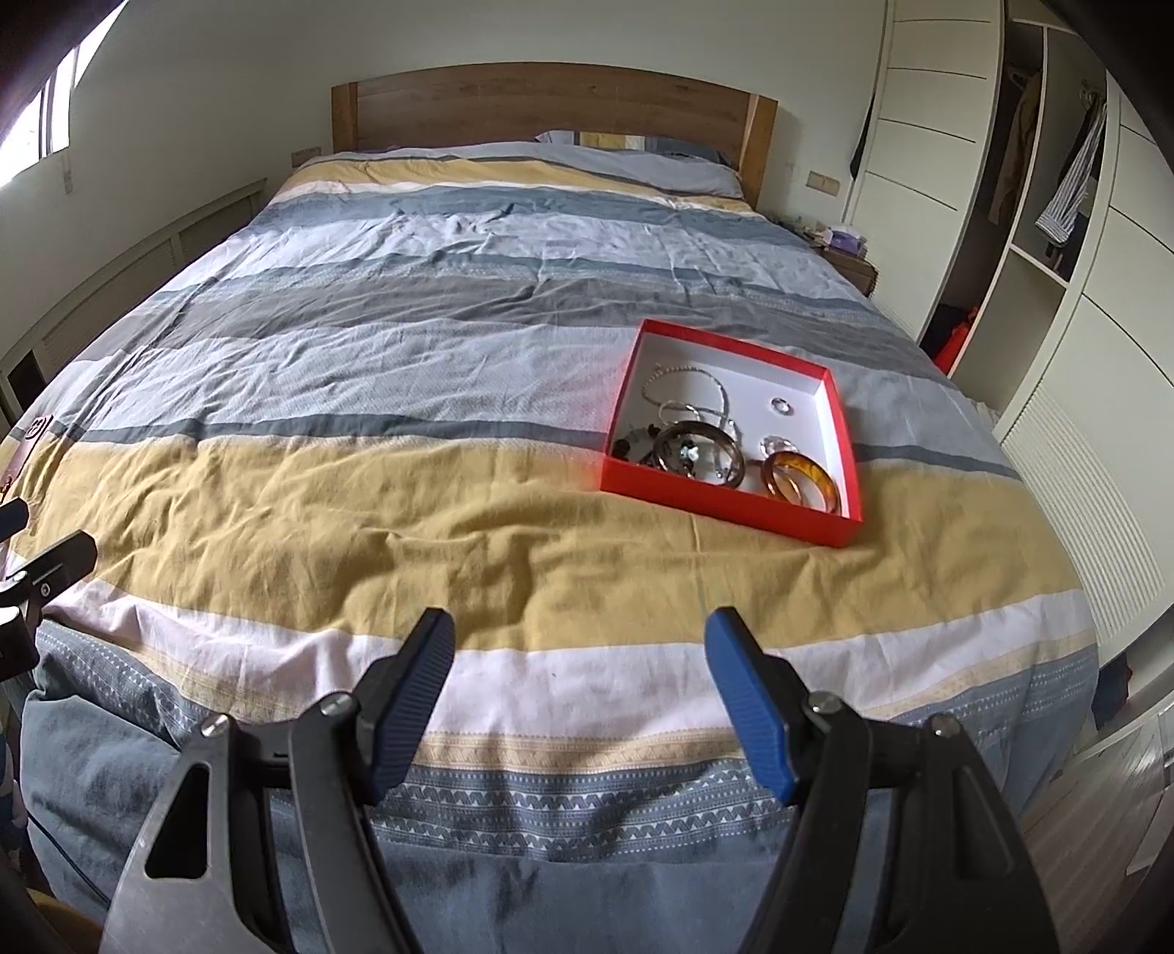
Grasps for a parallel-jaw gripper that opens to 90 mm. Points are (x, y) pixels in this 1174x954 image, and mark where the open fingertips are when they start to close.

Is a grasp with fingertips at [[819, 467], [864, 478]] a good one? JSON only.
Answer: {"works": false, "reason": "off_balance"}

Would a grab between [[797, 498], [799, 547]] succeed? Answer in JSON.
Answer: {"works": true}

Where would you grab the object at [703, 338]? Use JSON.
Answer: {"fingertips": [[812, 432], [856, 447]]}

